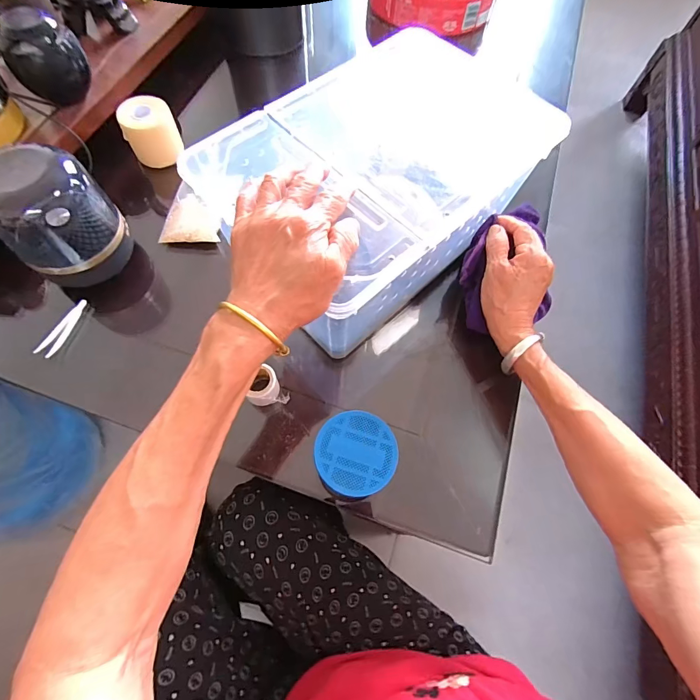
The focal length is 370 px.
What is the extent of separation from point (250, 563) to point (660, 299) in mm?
1002

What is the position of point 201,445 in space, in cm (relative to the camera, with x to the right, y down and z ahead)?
(-9.2, 5.9, 23.1)

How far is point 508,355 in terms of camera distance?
0.381 meters

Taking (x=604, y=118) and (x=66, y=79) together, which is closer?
(x=66, y=79)

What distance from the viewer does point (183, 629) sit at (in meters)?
0.340

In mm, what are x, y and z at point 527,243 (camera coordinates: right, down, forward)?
(179, -107, 376)

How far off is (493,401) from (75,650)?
1.382ft

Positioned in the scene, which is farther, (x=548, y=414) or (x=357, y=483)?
(x=548, y=414)

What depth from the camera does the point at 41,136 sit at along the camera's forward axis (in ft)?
1.626

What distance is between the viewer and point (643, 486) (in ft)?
0.939

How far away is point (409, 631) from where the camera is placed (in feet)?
1.245

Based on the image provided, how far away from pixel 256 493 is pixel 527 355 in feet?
1.019

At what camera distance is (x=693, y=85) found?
106.0 centimetres

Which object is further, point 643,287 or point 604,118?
point 604,118

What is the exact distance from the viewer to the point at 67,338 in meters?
0.418

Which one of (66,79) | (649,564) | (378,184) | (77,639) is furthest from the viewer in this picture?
(66,79)

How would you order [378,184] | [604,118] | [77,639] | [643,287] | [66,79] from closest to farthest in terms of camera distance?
[77,639] → [378,184] → [66,79] → [643,287] → [604,118]

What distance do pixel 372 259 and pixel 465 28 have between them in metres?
0.679

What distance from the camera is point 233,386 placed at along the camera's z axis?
23.8 centimetres

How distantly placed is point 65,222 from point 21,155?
0.215 feet

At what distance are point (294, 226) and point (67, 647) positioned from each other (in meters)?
0.268

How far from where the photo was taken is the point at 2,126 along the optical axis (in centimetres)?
45.1

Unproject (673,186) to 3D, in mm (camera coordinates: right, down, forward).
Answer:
(843, -428, 975)
